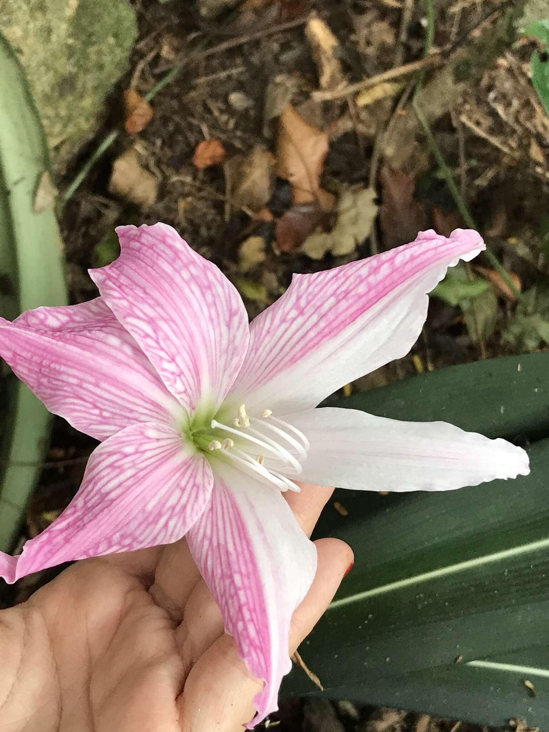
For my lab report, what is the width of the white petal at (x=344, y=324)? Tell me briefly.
The white petal at (x=344, y=324): about 2.9 cm.
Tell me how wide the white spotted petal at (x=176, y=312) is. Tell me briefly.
2.8 cm
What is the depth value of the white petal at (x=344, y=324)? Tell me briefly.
22.9 cm, roughly.
